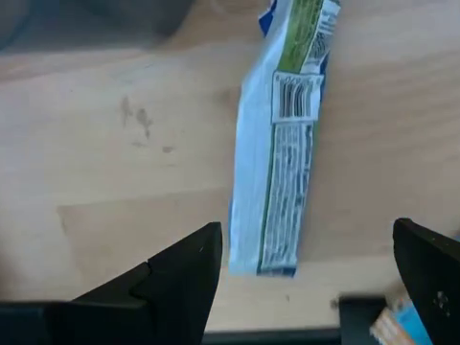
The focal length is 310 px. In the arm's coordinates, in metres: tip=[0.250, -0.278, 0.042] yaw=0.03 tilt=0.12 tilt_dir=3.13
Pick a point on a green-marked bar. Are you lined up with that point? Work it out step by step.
Green-marked bar: pixel (279, 172)
Going straight down, the gripper lands at: (307, 198)
Offset right in the image ≈ -0.012 m
Offset up in the image ≈ 0.013 m
Image right, in the arm's axes = (cos(yaw), sin(yaw)) = (cos(0.03), sin(0.03)) = (1.000, 0.030)
Image up, in the arm's axes = (-sin(yaw), cos(yaw)) = (-0.030, 1.000)
Move = offset right × image right + offset up × image up = -0.012 × (1.000, 0.030) + 0.013 × (-0.030, 1.000) = (-0.012, 0.013) m
Goal = tip + move = (0.250, -0.278) + (-0.012, 0.013) = (0.238, -0.265) m
Distance to move = √((-0.012)² + 0.013²) = 0.018 m
Lined up (within 0.02 m)? 0.018 < 0.02, so yes
